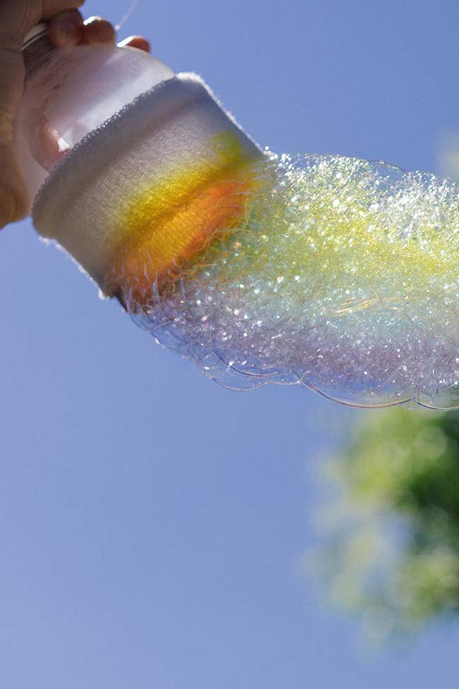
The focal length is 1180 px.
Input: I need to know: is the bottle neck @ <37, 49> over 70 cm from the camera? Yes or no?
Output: No
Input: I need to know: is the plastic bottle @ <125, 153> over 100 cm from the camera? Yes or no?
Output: No
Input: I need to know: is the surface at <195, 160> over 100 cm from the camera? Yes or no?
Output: No
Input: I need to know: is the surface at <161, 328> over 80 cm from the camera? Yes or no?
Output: No
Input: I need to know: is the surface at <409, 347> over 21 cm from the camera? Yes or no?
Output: Yes
